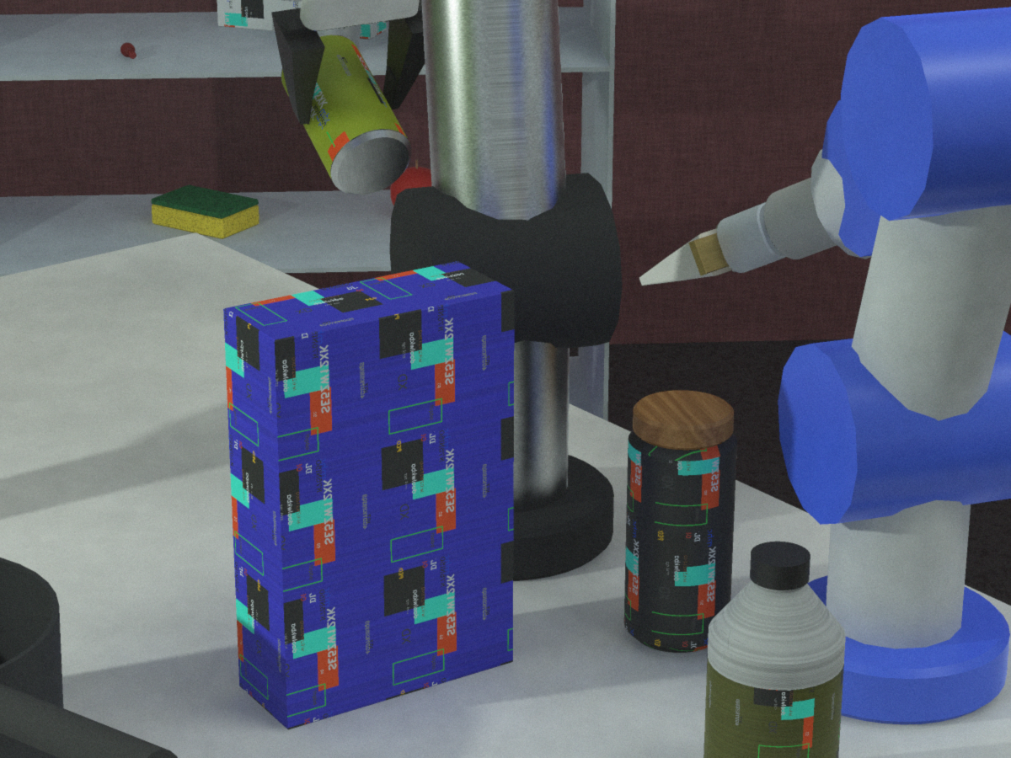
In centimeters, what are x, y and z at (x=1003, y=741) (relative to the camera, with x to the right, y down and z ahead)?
(27.4, 20.0, 134.5)

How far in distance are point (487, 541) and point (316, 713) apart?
136 millimetres

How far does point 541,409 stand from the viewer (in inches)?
59.95

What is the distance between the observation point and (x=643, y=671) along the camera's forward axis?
4.657 ft

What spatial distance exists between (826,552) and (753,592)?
0.345 meters

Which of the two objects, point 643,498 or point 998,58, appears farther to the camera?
point 643,498

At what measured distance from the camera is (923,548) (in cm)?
135.0

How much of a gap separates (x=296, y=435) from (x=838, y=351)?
0.297 meters

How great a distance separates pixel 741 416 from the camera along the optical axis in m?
3.459

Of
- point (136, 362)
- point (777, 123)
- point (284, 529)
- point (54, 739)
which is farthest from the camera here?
point (777, 123)

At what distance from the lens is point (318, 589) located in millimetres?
1335

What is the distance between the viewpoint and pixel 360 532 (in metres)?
1.339

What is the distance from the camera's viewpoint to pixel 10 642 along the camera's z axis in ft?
4.434

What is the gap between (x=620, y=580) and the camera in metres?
1.530

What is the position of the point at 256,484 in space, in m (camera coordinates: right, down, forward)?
(-0.135, 0.057, 1.325)

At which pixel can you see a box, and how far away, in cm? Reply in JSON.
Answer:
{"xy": [371, 488], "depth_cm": 133.4}

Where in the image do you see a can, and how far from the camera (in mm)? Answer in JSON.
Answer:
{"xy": [354, 122], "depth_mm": 1850}

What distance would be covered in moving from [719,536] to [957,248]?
25.4 cm
